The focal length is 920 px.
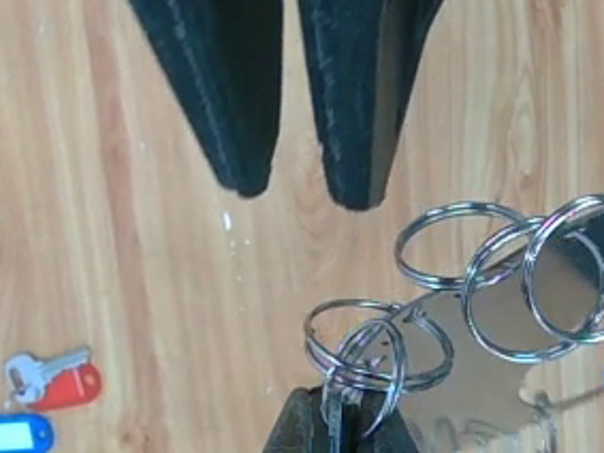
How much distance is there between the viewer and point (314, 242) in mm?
417

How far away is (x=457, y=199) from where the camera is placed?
0.39 metres

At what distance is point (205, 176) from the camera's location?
0.43 meters

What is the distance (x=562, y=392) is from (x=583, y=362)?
0.053 feet

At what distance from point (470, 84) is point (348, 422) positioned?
0.28 meters

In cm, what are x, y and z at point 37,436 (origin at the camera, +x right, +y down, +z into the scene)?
(-13.6, 10.9, 47.6)

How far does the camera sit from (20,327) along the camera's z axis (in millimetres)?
476

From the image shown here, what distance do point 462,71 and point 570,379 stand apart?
0.14 metres

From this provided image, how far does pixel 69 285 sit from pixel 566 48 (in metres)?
0.26

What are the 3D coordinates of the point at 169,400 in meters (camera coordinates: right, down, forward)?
(-0.064, 0.086, 0.452)

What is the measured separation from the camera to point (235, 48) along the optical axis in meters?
0.13

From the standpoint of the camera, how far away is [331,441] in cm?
11.7

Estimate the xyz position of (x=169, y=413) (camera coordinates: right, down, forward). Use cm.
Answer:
(-6.5, 9.2, 45.2)

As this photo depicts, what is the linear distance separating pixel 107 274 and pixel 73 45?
10.9cm

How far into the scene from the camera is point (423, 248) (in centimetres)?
40.1

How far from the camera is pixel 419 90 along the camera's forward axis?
1.292 feet

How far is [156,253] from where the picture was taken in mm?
445
